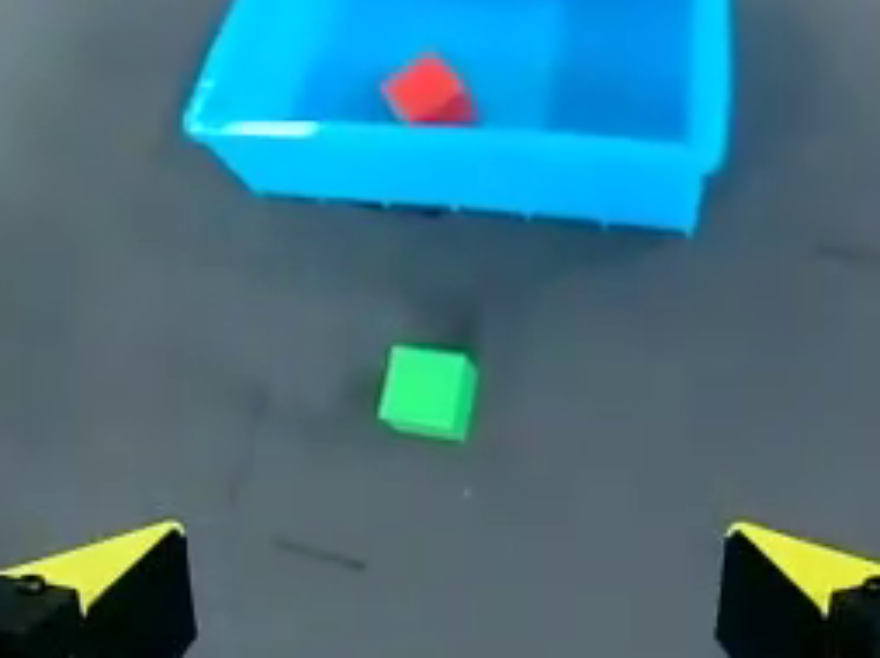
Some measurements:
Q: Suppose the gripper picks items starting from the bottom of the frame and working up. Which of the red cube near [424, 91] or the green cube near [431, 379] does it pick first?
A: The green cube.
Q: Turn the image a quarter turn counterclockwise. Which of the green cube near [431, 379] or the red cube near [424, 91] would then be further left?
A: The red cube.
